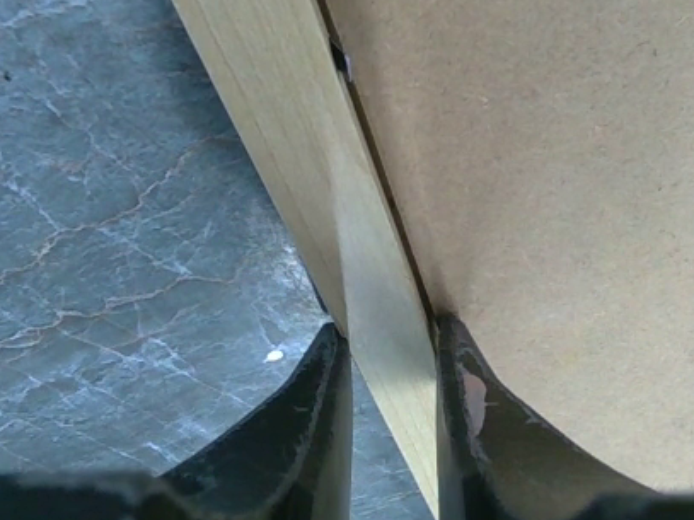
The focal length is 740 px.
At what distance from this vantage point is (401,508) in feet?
0.735

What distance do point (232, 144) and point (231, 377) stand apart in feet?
0.212

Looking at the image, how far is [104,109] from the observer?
0.371 ft

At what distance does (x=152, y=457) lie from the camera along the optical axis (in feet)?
0.612

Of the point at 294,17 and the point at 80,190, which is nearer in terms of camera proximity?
the point at 294,17

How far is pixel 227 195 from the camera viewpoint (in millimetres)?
127

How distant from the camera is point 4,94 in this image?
0.360 ft

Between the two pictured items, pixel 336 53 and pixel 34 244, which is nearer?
pixel 336 53

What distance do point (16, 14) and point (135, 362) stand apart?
0.258ft

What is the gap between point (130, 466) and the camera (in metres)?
0.189

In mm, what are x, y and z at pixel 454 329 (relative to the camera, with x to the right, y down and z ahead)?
(19, 12, 131)

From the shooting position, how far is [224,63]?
101 millimetres

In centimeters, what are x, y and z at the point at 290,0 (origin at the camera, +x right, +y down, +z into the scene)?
(-0.7, -3.4, 9.5)

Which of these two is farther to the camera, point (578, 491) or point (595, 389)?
point (595, 389)

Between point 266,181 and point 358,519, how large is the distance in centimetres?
14.4

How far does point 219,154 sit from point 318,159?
0.058ft

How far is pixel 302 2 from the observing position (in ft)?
0.314

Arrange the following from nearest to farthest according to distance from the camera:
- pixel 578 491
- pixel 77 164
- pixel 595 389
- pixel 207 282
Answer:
1. pixel 578 491
2. pixel 77 164
3. pixel 207 282
4. pixel 595 389

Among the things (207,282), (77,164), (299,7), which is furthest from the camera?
(207,282)

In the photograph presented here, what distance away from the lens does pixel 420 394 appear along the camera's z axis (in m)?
0.162

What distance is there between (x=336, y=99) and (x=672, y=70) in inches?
2.08

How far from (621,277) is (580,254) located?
13mm

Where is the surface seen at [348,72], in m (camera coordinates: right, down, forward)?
(0.000, -0.027, 0.107)
